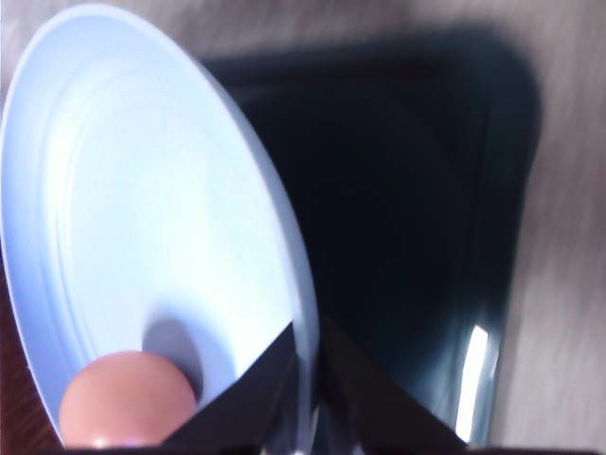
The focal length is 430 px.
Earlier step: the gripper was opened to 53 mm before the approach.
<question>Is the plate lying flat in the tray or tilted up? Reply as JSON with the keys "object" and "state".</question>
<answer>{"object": "plate", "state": "tilted up"}</answer>
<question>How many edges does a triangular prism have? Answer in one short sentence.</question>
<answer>A triangular prism has nine edges.</answer>
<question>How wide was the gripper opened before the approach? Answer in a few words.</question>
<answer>53 mm</answer>
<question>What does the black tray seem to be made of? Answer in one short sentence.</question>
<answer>The black tray seems to be made of plastic.</answer>
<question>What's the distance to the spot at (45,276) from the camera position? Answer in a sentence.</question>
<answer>It's 21.5cm away.</answer>
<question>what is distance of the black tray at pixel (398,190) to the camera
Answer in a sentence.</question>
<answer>The depth is 14.2cm.</answer>
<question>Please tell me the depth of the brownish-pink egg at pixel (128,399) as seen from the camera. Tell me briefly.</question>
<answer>15.1cm from the camera.</answer>
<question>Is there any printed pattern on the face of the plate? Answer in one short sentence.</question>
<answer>No, the face of the plate looks plain.</answer>
